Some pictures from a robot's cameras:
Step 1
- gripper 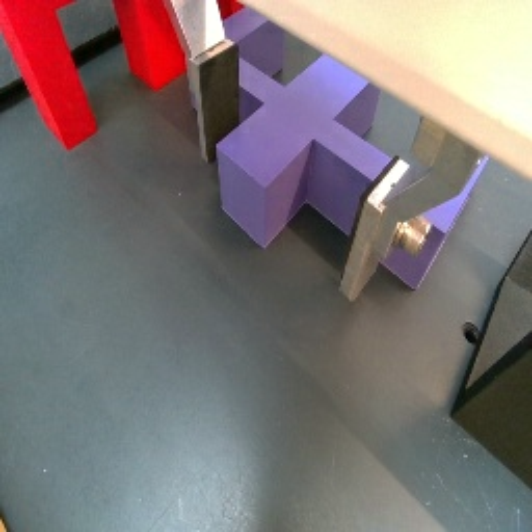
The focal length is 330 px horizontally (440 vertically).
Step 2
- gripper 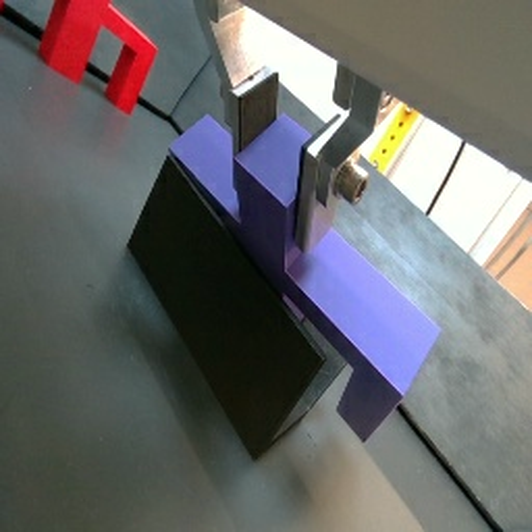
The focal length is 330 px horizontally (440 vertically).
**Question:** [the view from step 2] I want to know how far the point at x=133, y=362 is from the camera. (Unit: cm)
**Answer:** 13.8 centimeters

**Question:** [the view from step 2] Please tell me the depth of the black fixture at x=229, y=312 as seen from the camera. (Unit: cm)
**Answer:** 15.8 centimeters

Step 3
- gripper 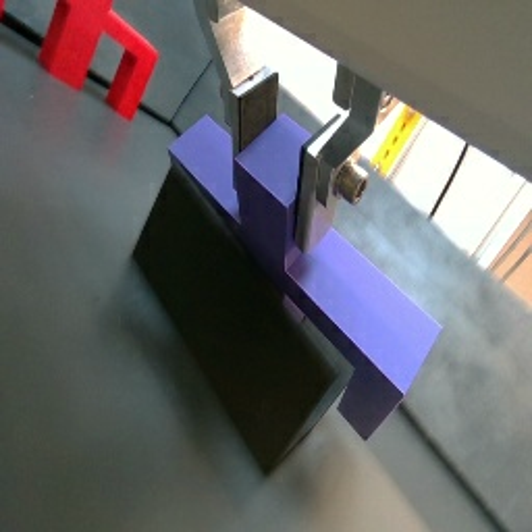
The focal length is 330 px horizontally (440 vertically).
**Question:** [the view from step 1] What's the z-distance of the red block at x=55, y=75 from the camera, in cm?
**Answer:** 16.8 centimeters

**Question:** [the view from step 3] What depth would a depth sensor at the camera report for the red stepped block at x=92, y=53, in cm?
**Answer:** 32.2 centimeters

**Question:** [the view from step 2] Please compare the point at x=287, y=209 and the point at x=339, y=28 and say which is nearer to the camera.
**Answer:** the point at x=339, y=28

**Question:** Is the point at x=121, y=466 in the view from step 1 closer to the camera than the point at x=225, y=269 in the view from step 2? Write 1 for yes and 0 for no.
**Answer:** 1

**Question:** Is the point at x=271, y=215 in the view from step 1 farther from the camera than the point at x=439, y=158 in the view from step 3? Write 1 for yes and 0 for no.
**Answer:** 0

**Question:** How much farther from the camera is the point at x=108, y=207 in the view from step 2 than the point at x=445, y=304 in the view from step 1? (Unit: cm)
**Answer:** 6.7 centimeters

